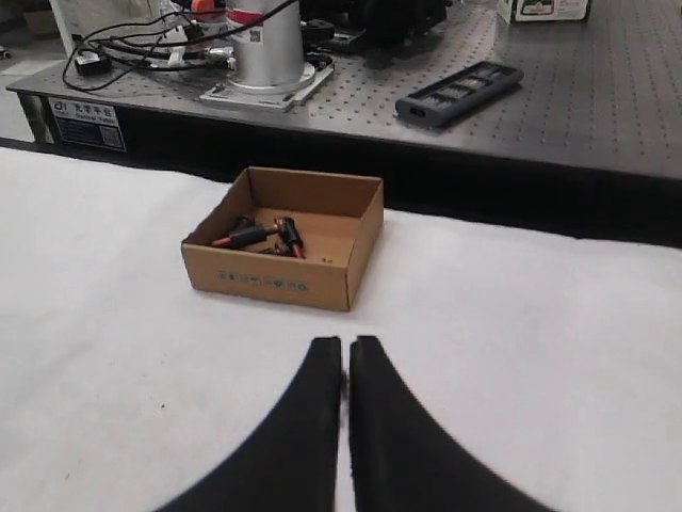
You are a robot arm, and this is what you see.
**dist pixel (255, 410) to pixel (160, 111)? [mm]**
434 millimeters

**dist pixel (260, 267) to pixel (633, 477)? [mm]**
290 millimeters

**dist pixel (305, 154) to pixel (447, 399)? [mm]**
350 millimeters

**Is the distance from the camera to pixel (272, 294) greater than the distance to pixel (160, 111)?**
Nope

**Depth reading at pixel (633, 477)? [mm]**
300 millimeters

**Pixel (447, 399) — depth? [mm]**
353 millimeters

**Between pixel (260, 267) and pixel (255, 410), which is further from where the shot was taken?**
Pixel (260, 267)

**What's the camera's distance to pixel (305, 154)? [mm]**
613 millimeters

